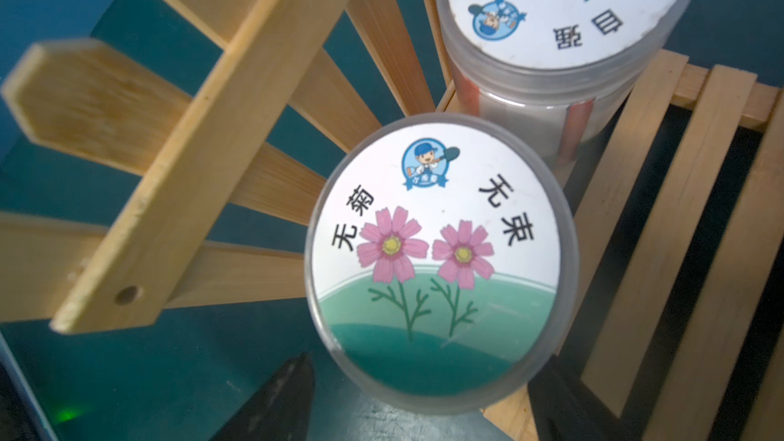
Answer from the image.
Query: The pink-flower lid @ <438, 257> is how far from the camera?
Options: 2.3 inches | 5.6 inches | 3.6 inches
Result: 3.6 inches
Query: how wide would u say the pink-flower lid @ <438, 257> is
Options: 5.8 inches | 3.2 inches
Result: 3.2 inches
